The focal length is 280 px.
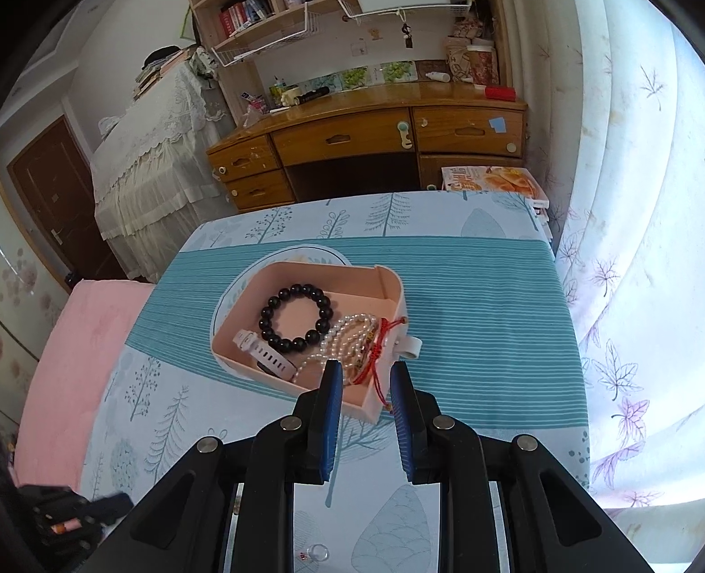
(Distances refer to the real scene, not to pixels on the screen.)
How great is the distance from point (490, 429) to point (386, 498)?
98 millimetres

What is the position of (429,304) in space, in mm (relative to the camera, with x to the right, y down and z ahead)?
(78, 18, 273)

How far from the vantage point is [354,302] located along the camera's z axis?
0.296 metres

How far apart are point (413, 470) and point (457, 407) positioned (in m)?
0.158

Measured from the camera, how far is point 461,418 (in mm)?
190

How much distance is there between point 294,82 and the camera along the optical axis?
110.6 cm

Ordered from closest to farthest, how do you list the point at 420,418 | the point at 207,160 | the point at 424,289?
the point at 420,418 < the point at 424,289 < the point at 207,160

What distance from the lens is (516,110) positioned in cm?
55.6

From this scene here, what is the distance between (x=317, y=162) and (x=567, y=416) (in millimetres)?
976

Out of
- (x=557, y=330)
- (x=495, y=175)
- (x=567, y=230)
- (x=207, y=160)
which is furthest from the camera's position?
(x=207, y=160)

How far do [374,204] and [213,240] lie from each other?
32.2cm

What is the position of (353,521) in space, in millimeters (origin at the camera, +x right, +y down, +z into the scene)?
(-2, 178, 154)

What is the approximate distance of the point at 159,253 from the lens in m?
1.417

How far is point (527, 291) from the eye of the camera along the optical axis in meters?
0.248

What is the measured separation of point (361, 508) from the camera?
6.33 inches

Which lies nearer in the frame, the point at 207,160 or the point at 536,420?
the point at 536,420

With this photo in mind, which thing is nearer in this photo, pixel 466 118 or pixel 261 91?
pixel 466 118

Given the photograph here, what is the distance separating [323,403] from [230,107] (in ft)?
4.626

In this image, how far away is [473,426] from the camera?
0.183 metres

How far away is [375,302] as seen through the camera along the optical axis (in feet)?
0.942

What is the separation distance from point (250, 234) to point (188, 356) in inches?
9.47

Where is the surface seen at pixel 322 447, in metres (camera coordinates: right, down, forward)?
(-0.009, 0.045, 0.068)
